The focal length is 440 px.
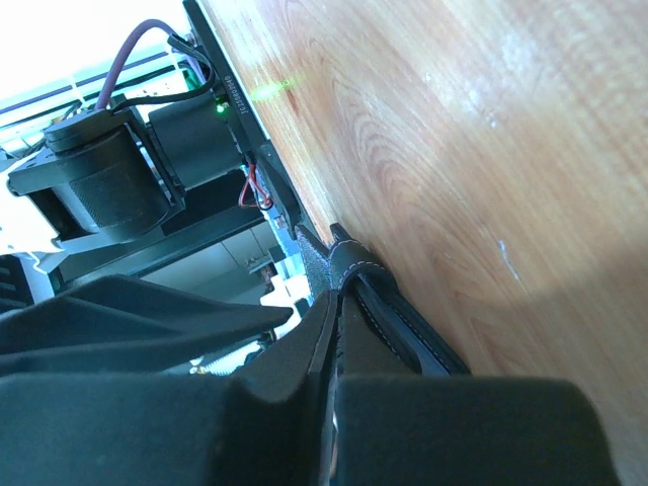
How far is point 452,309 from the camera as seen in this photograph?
0.10 metres

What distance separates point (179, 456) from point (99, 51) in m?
0.71

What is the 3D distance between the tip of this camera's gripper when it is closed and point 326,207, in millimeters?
66

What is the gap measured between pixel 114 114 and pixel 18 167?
2.77 inches

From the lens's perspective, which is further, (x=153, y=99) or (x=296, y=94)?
(x=153, y=99)

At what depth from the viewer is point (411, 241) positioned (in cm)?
10.9

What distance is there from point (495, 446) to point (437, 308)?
85 millimetres

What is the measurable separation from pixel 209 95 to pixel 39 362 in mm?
252

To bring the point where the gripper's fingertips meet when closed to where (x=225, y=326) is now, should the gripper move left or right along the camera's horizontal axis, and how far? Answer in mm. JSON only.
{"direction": "left", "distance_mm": 39}

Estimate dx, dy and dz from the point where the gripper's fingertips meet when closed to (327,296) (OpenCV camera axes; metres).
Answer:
(-0.004, -0.002, -0.014)

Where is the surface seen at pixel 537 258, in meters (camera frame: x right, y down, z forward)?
(0.030, 0.002, 0.060)

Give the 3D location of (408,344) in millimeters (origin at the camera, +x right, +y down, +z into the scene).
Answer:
(25, 30, 125)

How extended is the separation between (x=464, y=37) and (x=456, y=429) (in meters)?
0.05

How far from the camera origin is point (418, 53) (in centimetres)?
6.6

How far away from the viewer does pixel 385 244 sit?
135 millimetres

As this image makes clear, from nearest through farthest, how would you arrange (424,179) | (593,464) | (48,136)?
1. (593,464)
2. (424,179)
3. (48,136)

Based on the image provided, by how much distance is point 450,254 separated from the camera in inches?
3.54

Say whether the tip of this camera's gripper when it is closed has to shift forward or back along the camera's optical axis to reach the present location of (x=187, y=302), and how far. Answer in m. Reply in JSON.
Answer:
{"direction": "forward", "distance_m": 0.025}

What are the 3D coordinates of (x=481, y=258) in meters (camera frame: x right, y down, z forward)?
(0.028, 0.003, 0.076)

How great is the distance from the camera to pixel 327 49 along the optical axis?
0.10m

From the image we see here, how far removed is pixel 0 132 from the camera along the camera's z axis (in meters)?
0.67

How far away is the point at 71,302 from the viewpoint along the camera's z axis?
16.0 centimetres

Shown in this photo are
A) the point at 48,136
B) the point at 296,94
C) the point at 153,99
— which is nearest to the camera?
the point at 296,94

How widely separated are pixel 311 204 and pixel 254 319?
101mm

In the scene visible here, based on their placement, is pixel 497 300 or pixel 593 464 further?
pixel 497 300

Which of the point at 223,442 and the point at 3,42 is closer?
the point at 223,442

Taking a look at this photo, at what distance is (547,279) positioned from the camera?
0.06 m
